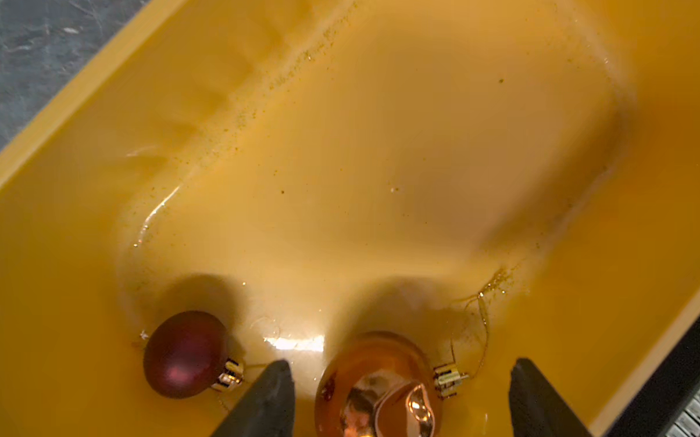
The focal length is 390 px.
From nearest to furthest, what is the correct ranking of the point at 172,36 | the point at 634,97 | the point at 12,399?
1. the point at 172,36
2. the point at 12,399
3. the point at 634,97

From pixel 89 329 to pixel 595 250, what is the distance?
195mm

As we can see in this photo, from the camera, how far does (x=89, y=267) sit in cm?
15.9

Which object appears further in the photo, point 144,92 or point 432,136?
point 432,136

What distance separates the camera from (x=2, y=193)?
11.1 cm

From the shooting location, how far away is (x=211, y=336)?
0.161 metres

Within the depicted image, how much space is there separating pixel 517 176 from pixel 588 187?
0.116 ft

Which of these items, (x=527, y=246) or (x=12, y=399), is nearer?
(x=12, y=399)

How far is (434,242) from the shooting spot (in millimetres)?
173

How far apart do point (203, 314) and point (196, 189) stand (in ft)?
0.152

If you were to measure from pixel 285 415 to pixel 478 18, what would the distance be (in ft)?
0.510

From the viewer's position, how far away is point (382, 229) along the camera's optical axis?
0.567 feet

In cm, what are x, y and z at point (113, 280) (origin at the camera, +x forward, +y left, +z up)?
(17.1, 9.1, -2.1)

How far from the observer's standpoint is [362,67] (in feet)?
0.535

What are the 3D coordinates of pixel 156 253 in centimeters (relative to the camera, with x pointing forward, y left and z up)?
(17.5, 7.7, -1.2)

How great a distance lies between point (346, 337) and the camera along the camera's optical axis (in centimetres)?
17.9

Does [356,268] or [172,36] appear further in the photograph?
[356,268]

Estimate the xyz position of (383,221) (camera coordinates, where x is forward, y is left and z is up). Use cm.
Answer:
(17.2, -1.6, 0.0)

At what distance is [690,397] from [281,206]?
0.652 feet

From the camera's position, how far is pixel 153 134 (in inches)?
5.59

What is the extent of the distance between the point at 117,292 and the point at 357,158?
0.349 ft

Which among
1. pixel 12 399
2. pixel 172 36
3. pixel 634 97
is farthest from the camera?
pixel 634 97

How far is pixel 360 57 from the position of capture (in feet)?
0.533
